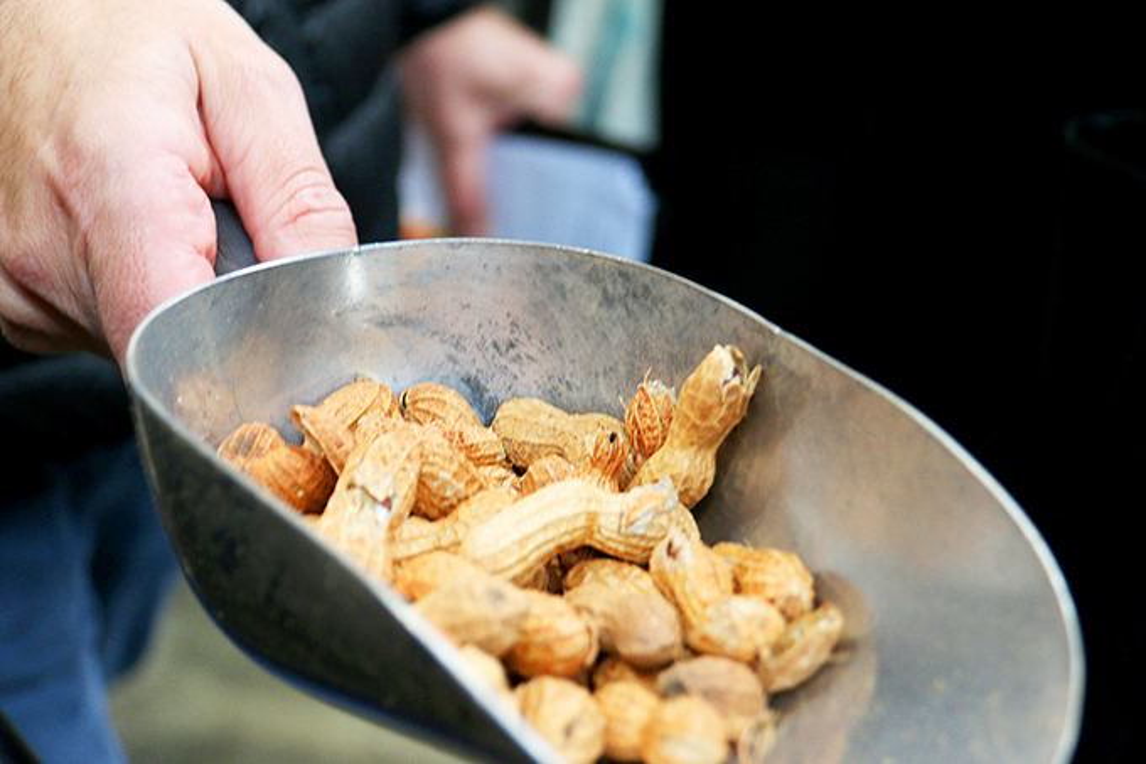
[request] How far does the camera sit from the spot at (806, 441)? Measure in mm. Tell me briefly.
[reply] Estimated at 251 mm.
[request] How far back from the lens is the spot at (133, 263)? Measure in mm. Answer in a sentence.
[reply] That's 264 mm.
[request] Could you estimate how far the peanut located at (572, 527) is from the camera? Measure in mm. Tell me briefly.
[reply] About 261 mm.
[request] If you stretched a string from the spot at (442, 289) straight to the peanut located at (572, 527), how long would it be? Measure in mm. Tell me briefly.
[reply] approx 62 mm
